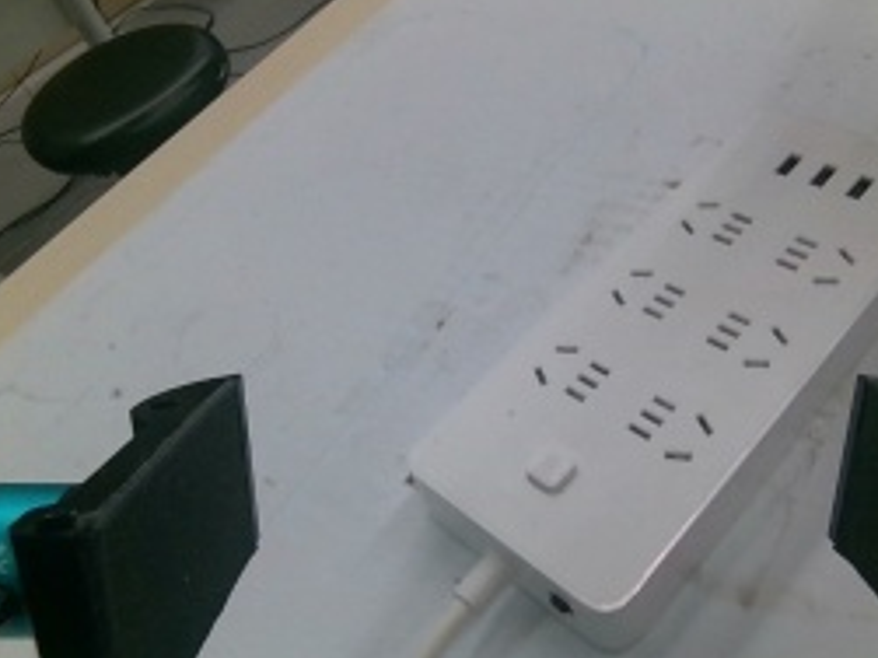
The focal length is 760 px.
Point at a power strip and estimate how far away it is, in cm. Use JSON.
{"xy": [592, 470], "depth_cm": 22.9}
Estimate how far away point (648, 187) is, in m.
0.344
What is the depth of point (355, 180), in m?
0.398
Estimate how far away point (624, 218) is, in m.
0.335
